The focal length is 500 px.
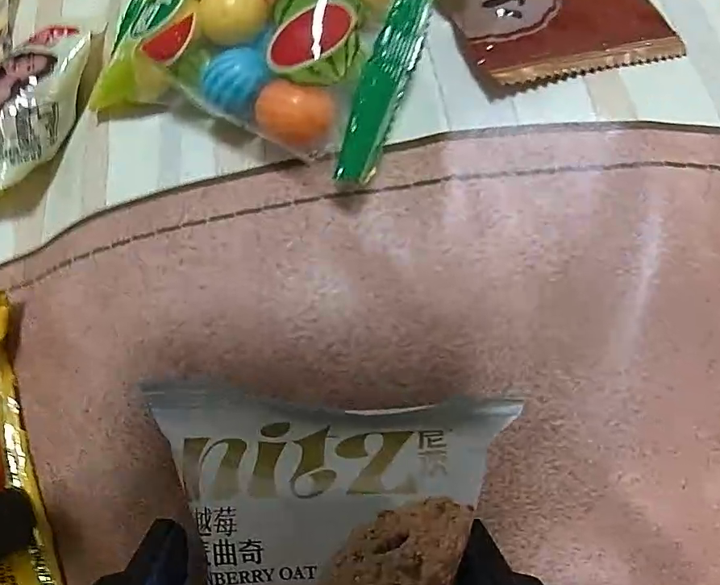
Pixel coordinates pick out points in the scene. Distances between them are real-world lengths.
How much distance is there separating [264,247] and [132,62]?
63mm

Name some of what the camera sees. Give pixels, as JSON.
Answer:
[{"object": "cranberry oat cookie packet", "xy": [336, 562]}]

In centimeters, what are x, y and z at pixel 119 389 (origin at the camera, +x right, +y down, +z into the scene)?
(-6.8, 2.5, 12.7)

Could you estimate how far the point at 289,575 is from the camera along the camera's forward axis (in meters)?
0.089

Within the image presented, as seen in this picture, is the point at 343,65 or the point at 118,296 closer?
the point at 343,65

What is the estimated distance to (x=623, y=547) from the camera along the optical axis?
0.326 ft

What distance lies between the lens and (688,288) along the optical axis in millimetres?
111

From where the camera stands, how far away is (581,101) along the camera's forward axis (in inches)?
4.73

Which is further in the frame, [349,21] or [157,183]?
[157,183]

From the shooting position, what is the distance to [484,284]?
0.120 meters

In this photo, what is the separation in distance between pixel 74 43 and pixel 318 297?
11.5 centimetres

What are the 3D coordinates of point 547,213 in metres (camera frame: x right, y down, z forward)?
(0.048, -0.022, 0.121)

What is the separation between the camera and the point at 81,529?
11.9 centimetres

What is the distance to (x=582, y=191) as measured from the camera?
0.121 meters

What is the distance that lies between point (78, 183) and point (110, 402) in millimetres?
73

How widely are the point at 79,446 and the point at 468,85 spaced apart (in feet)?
0.494

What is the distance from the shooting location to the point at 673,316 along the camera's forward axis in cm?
11.1

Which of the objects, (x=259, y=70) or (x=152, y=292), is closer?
(x=259, y=70)
